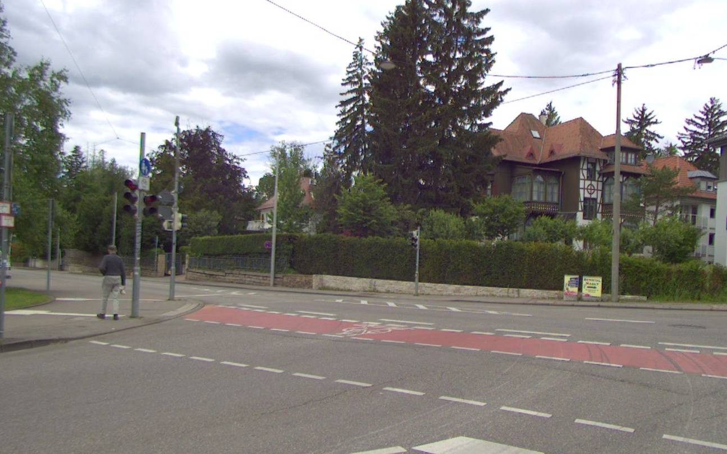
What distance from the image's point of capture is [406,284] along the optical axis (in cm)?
2960

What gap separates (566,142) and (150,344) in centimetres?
5065

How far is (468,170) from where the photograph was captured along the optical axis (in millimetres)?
42906

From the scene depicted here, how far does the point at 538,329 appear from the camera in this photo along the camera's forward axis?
10931mm

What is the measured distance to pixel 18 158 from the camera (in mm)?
19249

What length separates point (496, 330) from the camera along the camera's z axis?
10.8m

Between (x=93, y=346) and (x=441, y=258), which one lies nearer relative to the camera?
(x=93, y=346)

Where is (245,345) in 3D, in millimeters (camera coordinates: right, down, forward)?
(-1903, 1843, 8820)

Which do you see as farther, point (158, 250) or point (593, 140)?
point (593, 140)

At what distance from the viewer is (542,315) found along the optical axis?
13962mm

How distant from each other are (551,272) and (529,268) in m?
1.04

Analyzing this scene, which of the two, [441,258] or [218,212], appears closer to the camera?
[441,258]

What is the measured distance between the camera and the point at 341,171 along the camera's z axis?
6901cm

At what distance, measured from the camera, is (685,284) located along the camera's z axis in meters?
24.3

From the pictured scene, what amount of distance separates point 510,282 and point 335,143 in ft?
121

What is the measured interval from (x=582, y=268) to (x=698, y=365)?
63.5ft

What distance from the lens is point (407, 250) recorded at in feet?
98.9

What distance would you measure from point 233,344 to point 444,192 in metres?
33.5

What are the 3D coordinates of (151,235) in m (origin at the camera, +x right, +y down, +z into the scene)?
(-19.80, 0.78, 51.36)

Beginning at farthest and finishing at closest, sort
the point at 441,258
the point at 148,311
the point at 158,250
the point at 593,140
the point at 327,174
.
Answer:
the point at 327,174, the point at 593,140, the point at 158,250, the point at 441,258, the point at 148,311

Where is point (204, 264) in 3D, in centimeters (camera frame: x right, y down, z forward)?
(-1206, 272, 4157)

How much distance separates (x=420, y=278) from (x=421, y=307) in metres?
13.4

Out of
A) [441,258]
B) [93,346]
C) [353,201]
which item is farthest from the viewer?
[353,201]
